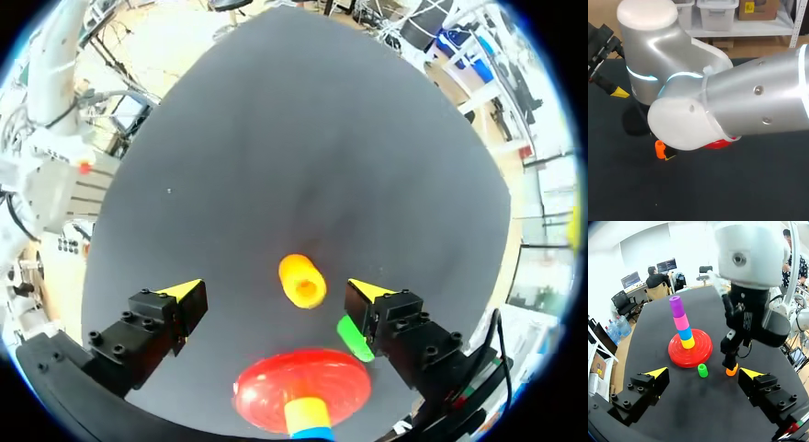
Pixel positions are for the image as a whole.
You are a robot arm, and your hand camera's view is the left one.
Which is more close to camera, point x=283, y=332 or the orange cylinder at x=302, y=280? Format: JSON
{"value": "orange cylinder at x=302, y=280"}
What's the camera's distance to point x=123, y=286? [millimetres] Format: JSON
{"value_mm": 166}
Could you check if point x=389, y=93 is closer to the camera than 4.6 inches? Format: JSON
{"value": false}
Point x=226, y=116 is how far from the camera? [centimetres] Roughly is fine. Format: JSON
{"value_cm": 18}
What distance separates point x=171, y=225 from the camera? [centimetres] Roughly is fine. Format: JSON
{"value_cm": 17}
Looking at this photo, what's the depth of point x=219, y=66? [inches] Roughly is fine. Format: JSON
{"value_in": 7}
